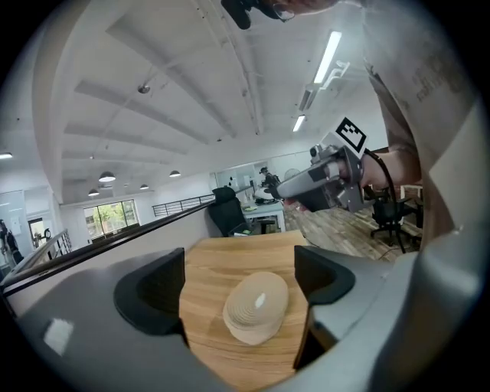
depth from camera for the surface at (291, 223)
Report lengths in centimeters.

Around 276 cm.

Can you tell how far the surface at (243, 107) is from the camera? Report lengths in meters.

3.37 m from the camera.

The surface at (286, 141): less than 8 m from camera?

yes

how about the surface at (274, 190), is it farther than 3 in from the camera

yes

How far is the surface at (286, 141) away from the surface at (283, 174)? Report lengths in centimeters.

My estimate is 164 cm.

